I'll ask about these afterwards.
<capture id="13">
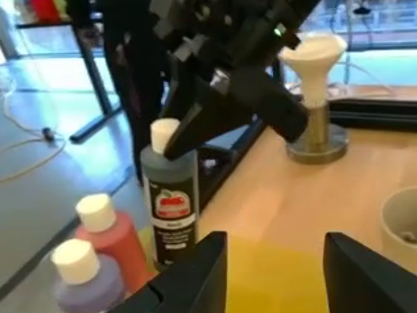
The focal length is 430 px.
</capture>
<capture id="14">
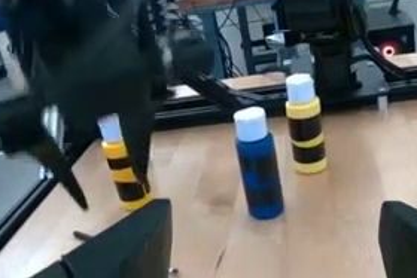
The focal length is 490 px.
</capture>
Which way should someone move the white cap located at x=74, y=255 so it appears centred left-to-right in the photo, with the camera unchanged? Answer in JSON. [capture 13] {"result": "right"}
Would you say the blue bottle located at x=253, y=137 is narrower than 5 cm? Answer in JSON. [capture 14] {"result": true}
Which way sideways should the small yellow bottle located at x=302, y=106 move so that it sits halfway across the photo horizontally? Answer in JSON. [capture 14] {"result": "left"}
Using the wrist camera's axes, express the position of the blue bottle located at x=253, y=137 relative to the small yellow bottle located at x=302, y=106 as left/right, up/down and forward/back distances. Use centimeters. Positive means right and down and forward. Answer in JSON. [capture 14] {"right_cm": -5.0, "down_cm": 3.0, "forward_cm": -6.0}
